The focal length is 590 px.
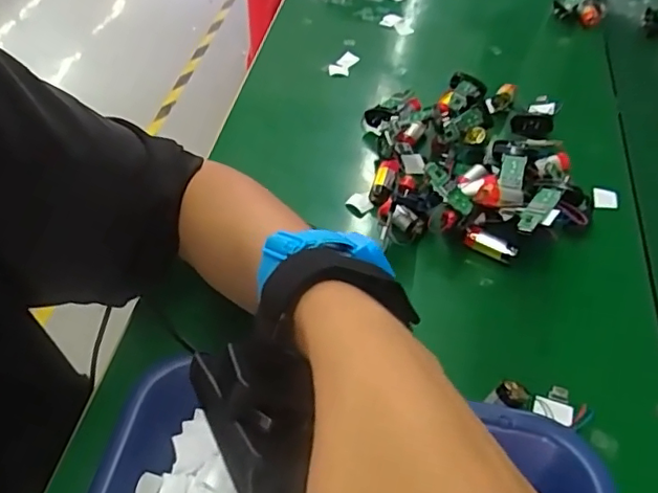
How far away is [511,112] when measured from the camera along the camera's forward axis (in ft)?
1.707

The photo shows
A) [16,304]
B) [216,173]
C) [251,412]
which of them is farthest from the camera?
[216,173]

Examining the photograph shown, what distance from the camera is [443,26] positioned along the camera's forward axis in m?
0.617

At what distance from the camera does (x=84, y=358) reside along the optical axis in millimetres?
392

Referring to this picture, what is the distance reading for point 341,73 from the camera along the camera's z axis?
0.569m

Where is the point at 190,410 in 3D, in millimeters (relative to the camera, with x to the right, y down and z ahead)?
(-81, 95, 344)

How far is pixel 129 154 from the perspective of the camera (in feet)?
1.025

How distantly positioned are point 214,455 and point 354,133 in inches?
11.98

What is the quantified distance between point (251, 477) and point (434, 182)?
26.3 cm

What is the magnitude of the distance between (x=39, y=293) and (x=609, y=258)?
0.383 meters

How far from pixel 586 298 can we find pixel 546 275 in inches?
1.32

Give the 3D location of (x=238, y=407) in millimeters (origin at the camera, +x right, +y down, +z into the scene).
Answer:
(-34, 59, 218)

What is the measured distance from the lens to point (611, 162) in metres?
0.498

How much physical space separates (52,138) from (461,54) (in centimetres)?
45.0

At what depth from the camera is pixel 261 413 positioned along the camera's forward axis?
0.214 metres

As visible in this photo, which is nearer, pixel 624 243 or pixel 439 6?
pixel 624 243

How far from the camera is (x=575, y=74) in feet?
1.889

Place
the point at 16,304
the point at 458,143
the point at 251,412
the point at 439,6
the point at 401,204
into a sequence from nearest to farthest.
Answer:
the point at 251,412 → the point at 16,304 → the point at 401,204 → the point at 458,143 → the point at 439,6

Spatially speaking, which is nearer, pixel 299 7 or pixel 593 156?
pixel 593 156

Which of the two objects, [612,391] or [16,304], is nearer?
[16,304]

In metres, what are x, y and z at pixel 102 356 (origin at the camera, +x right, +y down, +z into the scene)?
(-0.157, 0.075, 0.402)

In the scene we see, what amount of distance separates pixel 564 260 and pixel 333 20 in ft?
1.160

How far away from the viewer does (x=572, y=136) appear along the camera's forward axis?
0.508 metres
